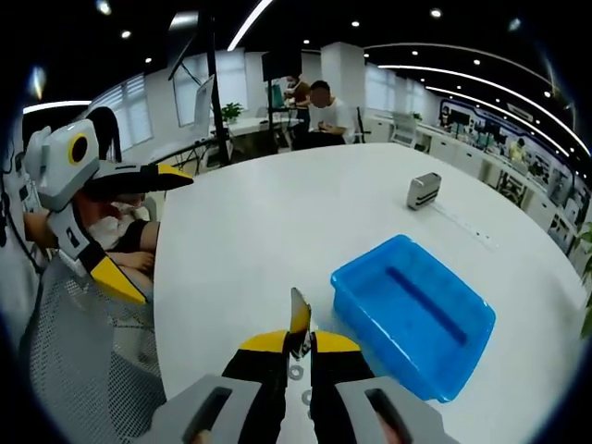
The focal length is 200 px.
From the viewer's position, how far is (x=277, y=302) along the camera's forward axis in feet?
0.73

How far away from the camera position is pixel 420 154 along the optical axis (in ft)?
2.53

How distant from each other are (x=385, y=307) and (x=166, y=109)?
15.391 ft

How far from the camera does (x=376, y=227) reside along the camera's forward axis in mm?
331

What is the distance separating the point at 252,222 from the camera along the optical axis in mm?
353

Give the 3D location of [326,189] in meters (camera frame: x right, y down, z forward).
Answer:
(0.065, -0.108, 0.450)

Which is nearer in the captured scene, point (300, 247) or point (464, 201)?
point (300, 247)

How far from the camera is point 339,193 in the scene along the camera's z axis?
0.43 meters

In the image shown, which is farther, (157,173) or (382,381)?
(157,173)

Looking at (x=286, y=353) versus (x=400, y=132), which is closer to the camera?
(x=286, y=353)

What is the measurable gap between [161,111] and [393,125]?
14.332 feet

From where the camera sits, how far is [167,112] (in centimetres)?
280.8

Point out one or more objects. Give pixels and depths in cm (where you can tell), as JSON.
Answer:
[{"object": "tweezers", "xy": [298, 319]}, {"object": "container", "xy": [412, 315], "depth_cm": 19.0}]

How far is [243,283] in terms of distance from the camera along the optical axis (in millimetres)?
244

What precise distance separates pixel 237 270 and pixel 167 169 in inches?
6.43

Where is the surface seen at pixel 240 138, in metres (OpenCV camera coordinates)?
(-0.802, -1.329, 2.373)

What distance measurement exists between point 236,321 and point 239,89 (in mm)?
4448

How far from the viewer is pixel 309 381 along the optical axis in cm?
14.7
